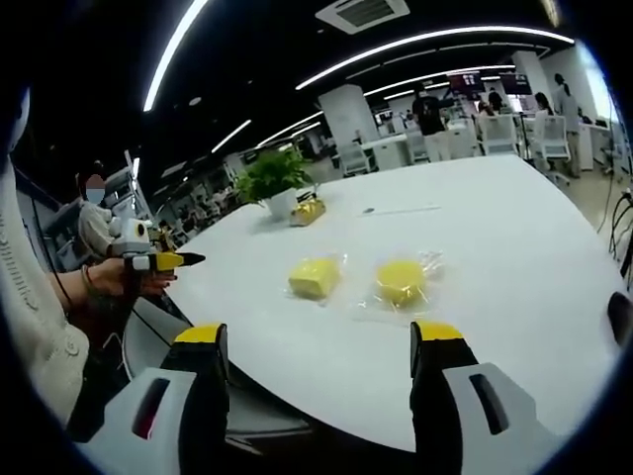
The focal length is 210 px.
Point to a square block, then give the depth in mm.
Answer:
(315, 277), 399 mm

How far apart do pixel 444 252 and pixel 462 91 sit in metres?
3.465

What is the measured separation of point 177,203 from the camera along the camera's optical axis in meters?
4.864

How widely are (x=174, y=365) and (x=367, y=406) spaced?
0.731 feet

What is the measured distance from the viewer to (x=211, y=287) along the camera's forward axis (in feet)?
2.070

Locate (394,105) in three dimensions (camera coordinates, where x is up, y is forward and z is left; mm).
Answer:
(3432, 4513, -2020)

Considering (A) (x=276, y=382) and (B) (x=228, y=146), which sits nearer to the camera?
(A) (x=276, y=382)

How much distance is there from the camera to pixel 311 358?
0.906 ft

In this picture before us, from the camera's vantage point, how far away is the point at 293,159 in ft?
3.078

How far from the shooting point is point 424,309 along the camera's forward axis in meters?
0.275

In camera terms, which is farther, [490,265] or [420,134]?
[420,134]

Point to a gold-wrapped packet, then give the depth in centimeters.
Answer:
(310,209), 81.9 centimeters

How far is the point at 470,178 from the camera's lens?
619mm

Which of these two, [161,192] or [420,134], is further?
[161,192]

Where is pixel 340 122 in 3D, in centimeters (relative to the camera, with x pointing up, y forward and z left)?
(289.6, 481.1, -58.5)

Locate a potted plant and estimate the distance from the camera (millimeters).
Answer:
[275, 181], 906 millimeters

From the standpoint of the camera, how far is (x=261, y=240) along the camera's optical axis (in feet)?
2.819

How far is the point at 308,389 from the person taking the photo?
0.227 meters

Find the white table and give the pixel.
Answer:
(514, 257)

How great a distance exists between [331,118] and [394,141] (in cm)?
254.7

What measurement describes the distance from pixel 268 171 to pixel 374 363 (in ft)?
2.818
